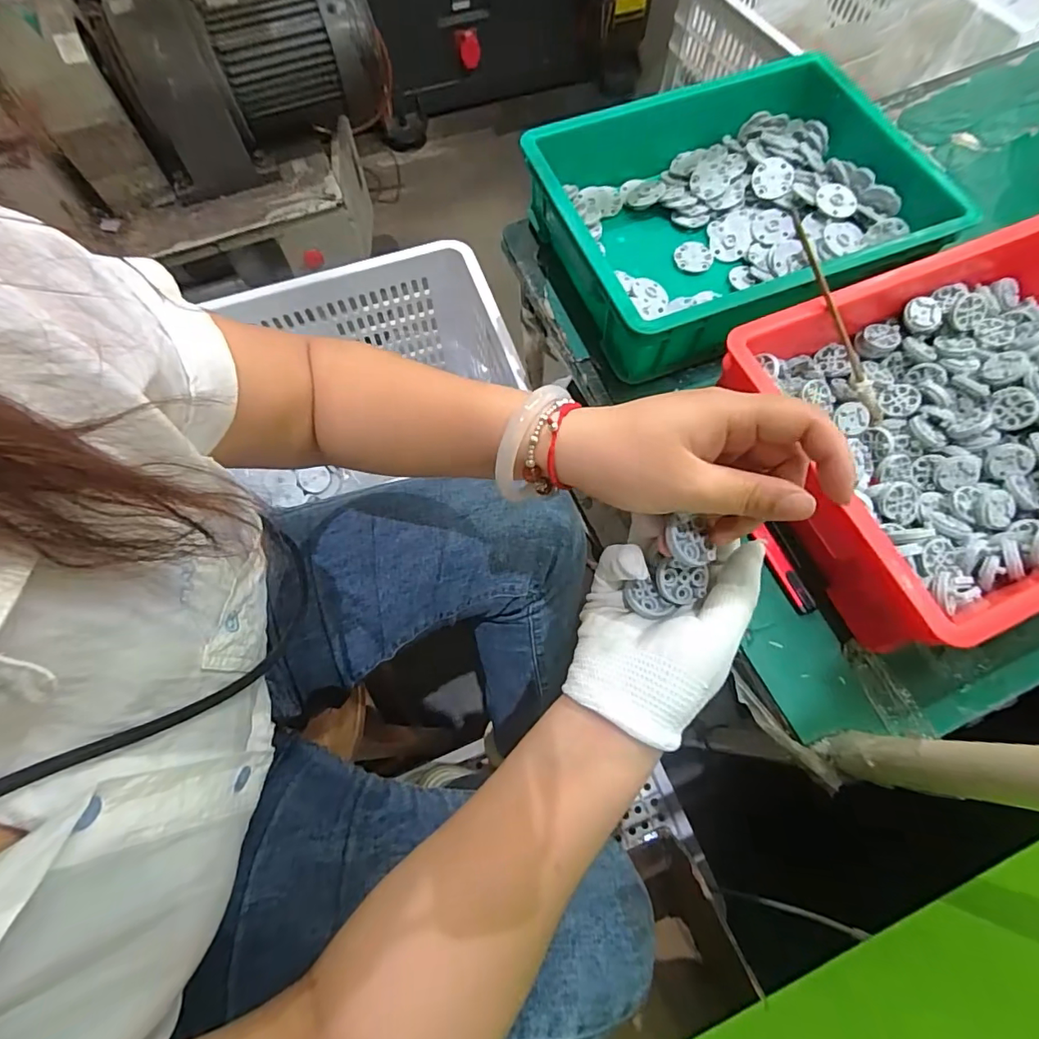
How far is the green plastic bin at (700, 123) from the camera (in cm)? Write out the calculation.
Endpoints: (599, 343), (949, 175)
Real size: about 38.1 cm
Size in the image = sqrt((949 - 599)^2 + (343 - 175)^2) = 388 px
Focal length: about 510 px
Depth = focal length * real size / size in the image = 510 * 38.1 / 388 = 50.1 cm
